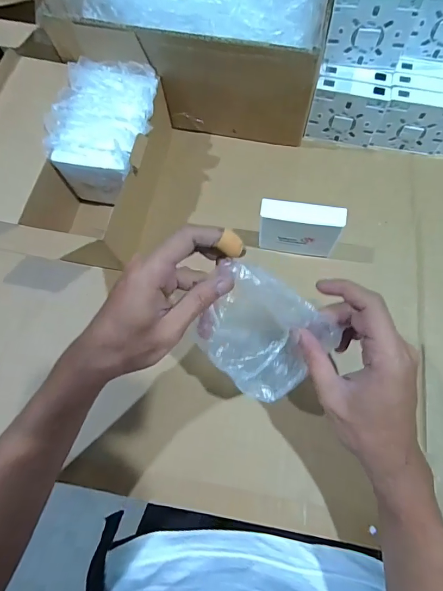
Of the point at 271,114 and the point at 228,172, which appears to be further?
the point at 228,172

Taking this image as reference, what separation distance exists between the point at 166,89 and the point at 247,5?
0.518ft

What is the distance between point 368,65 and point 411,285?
26.6 centimetres

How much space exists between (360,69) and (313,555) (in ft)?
1.78

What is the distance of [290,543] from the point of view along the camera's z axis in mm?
426

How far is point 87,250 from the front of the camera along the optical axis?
349mm

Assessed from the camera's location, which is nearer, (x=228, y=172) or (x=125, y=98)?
(x=125, y=98)

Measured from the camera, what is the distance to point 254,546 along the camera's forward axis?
42.0cm

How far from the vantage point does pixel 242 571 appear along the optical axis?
1.292 feet

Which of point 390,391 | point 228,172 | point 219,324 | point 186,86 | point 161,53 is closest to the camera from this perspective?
point 390,391

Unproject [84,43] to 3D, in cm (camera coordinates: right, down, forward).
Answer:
(-15.8, -29.1, 40.8)

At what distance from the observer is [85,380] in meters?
0.28

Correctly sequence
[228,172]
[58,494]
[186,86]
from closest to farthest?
[186,86]
[228,172]
[58,494]

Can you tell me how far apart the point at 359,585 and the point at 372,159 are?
481 millimetres

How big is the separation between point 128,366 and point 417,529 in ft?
0.76

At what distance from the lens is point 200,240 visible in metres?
0.28

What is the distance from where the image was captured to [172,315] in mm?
286

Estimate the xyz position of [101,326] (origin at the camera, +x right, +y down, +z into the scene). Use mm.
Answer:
(-86, 21, 277)

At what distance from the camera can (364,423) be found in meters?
0.27

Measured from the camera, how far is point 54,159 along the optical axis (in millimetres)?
398

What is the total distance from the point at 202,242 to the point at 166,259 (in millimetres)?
30

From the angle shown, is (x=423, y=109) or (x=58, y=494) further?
(x=58, y=494)

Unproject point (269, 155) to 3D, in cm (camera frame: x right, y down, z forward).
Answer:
(6.7, -19.5, 50.0)
